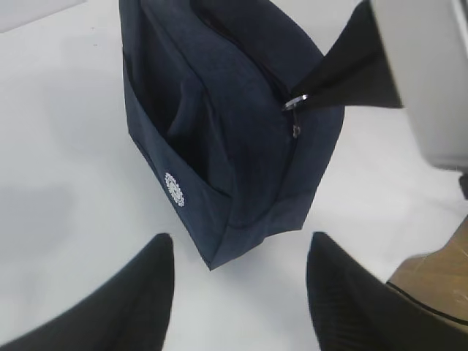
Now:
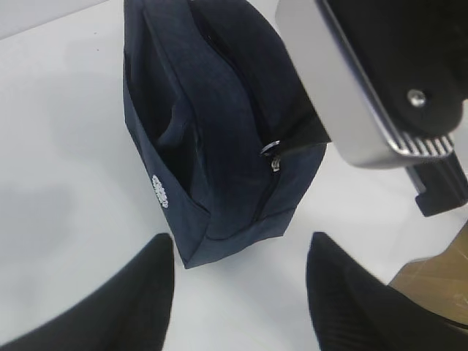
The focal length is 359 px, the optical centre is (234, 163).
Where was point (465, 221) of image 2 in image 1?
[464, 217]
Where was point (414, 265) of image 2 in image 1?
[414, 260]
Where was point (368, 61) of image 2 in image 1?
moved
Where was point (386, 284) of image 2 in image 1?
[385, 281]
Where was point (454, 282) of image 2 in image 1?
[454, 278]
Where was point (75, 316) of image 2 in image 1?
on the gripper
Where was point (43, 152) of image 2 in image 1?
[41, 151]
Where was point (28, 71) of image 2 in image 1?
[25, 70]
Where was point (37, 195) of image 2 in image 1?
[35, 194]
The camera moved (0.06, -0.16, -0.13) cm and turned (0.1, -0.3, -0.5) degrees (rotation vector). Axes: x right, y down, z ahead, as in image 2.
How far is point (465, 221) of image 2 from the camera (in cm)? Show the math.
In image 1: (464, 217)
Lens distortion: small
With the camera's turn undone = (464, 217) rotated by (-0.1, 0.3, 0.5) degrees = (466, 220)
Parallax in x = 466 - 465 = 1 px, too small to triangulate
Depth by eye ≈ 45.4 cm
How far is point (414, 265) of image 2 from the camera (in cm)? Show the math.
In image 1: (414, 260)
Lens distortion: small
With the camera's turn undone = (414, 260) rotated by (-0.1, 0.3, 0.5) degrees = (416, 263)
Parallax in x = 416 - 414 = 2 px, too small to triangulate
Depth by eye ≈ 41.5 cm
